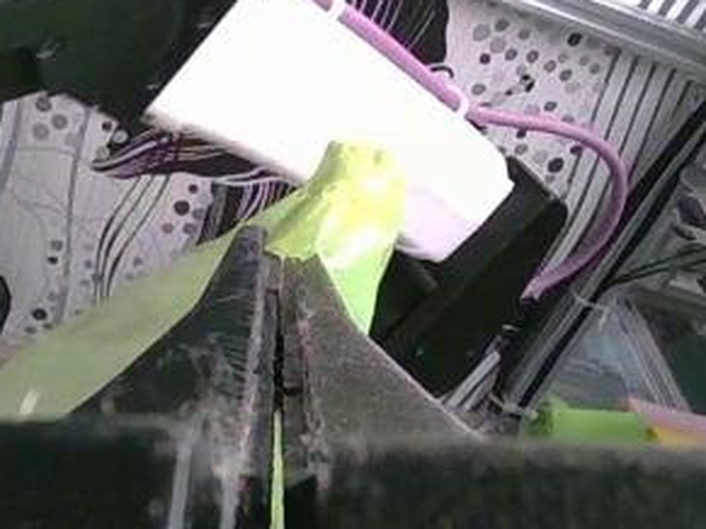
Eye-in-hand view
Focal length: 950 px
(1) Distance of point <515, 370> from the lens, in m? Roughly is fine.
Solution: approx. 0.98 m
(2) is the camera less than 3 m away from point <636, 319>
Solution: yes
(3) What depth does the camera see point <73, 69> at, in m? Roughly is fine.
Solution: approx. 0.25 m
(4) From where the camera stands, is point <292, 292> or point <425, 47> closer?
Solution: point <292, 292>
